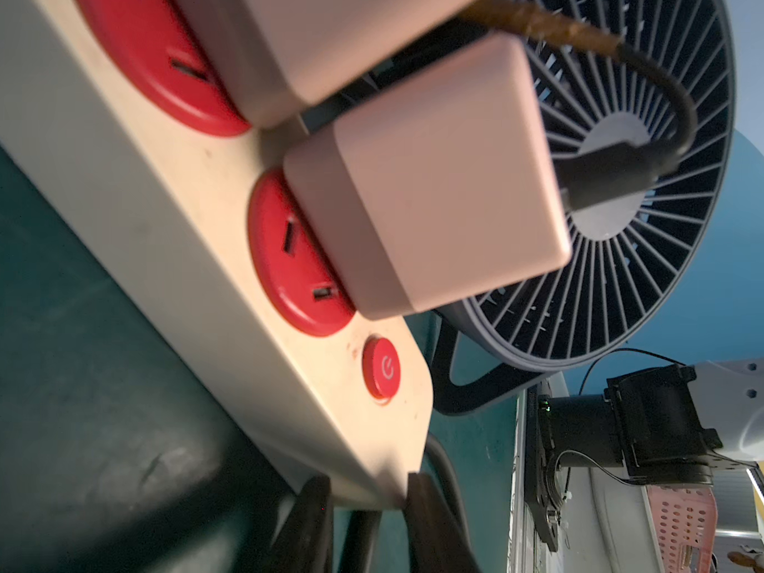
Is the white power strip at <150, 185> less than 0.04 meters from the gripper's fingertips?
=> No
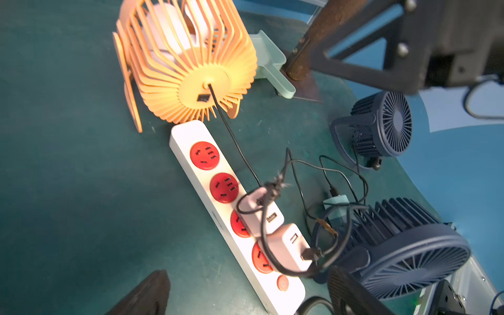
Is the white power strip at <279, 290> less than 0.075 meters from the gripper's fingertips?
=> No
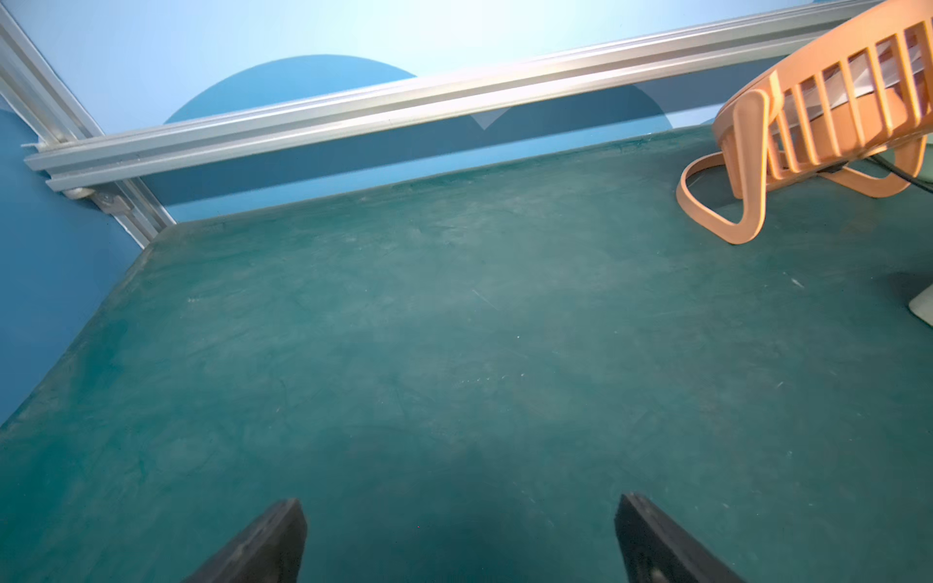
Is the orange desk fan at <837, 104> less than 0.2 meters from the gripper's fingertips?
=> No
